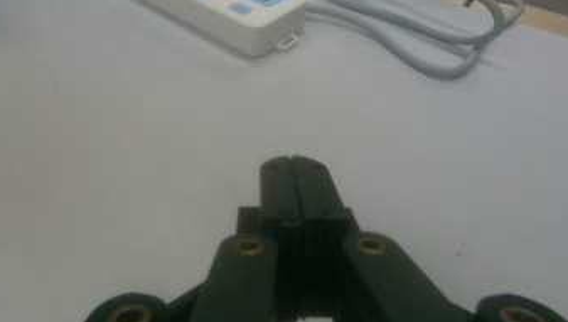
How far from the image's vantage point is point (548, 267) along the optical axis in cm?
20.2

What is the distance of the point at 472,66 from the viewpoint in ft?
1.031

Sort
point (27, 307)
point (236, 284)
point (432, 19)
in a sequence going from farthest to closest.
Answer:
point (432, 19), point (27, 307), point (236, 284)

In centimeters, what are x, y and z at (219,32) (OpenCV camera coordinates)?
(-5.5, -10.8, 30.6)

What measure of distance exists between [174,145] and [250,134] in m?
0.051

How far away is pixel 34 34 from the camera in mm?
307

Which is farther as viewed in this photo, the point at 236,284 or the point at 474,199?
the point at 474,199

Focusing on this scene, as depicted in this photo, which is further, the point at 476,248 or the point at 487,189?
the point at 487,189

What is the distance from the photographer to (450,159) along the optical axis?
0.246 meters

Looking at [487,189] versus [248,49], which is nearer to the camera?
[487,189]

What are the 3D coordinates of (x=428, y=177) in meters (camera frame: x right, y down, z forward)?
(0.090, 0.011, 0.235)

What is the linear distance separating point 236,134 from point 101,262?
11.4 cm

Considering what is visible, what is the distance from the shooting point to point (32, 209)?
0.647ft

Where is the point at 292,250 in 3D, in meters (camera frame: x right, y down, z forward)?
(0.002, 0.020, 0.081)

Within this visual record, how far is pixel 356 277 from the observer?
65mm

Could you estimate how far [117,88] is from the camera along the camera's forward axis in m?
0.268

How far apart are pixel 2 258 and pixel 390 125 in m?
0.247

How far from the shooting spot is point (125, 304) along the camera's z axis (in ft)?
0.189

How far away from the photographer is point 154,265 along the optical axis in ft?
0.599

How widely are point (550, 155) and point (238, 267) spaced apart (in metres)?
0.265

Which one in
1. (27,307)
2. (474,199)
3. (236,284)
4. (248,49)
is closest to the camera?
(236,284)

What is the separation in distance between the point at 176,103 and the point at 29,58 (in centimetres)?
14.0

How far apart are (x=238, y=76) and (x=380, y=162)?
0.416 feet
